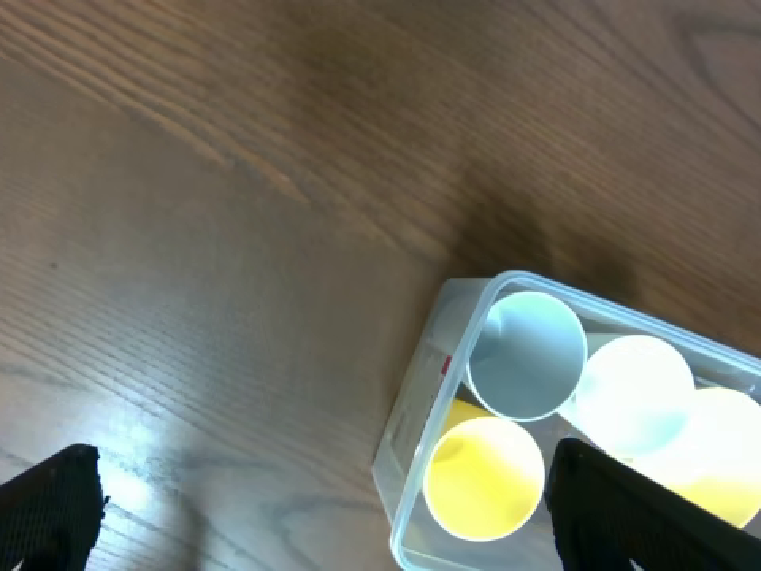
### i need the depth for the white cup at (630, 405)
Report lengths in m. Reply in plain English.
The white cup at (630, 405) sits 0.32m from the camera.

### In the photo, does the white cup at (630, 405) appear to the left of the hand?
Nope

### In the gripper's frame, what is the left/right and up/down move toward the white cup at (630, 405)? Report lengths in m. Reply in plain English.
To line the gripper up with the white cup at (630, 405) in its own frame, it should move 0.20m right and 0.14m down.

